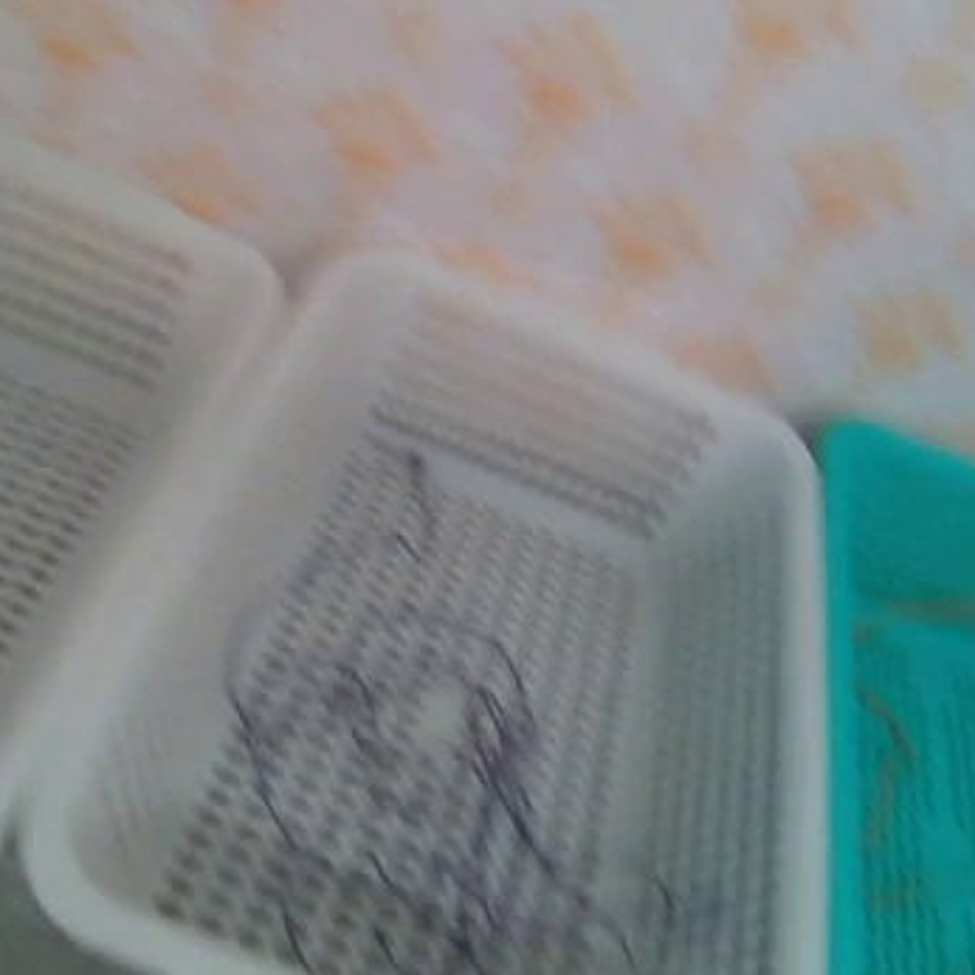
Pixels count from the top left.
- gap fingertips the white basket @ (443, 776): 407 mm
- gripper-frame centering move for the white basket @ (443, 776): left by 9 mm and down by 276 mm
